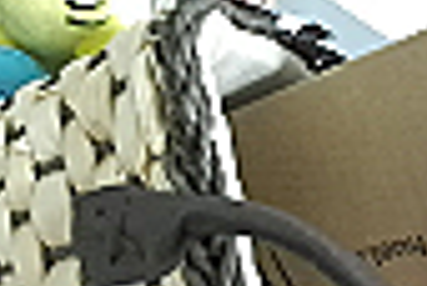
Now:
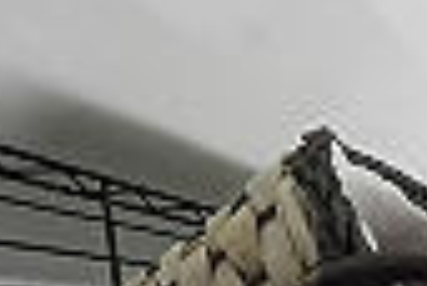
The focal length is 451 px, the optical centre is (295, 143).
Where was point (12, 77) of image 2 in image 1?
out of view
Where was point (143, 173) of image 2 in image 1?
out of view
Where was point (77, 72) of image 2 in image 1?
out of view
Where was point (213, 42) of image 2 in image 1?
out of view
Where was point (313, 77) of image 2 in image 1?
out of view
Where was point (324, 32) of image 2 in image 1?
out of view
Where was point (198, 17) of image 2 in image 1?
out of view
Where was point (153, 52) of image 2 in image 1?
out of view
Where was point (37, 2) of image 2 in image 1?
out of view
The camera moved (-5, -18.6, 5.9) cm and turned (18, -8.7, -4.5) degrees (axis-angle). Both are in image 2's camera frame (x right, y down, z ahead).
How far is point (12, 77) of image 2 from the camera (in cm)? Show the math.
Match in image 1: out of view, so can't triangulate
Depth by eye ≈ 30.1 cm
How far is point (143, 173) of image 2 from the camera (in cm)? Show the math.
Match in image 1: out of view, so can't triangulate
Depth by eye ≈ 40.6 cm
